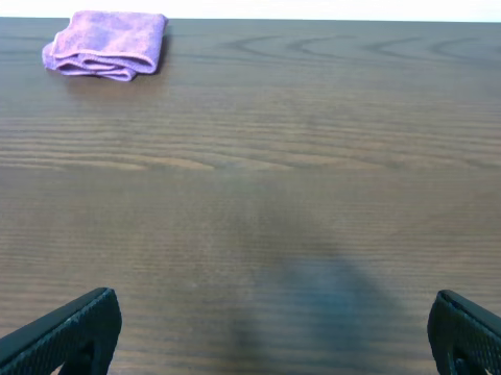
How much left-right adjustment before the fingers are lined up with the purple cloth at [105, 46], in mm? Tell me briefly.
It comes to 199 mm left.

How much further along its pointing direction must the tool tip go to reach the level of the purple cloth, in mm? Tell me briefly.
Approximately 365 mm.

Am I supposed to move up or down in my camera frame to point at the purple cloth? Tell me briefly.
Go up.

